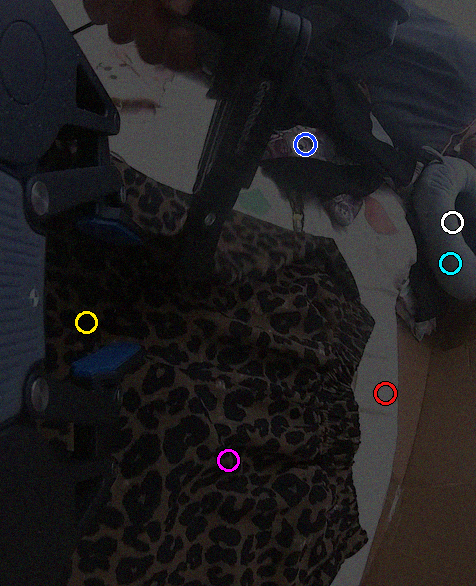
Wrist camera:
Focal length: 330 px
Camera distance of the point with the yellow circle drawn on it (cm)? 21.4 cm
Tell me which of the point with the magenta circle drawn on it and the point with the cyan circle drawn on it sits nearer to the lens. the point with the magenta circle drawn on it
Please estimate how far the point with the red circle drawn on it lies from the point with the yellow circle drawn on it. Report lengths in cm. 35.3 cm
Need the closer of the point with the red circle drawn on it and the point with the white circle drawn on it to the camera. the point with the red circle drawn on it
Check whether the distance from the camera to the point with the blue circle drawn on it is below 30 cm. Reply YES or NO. NO
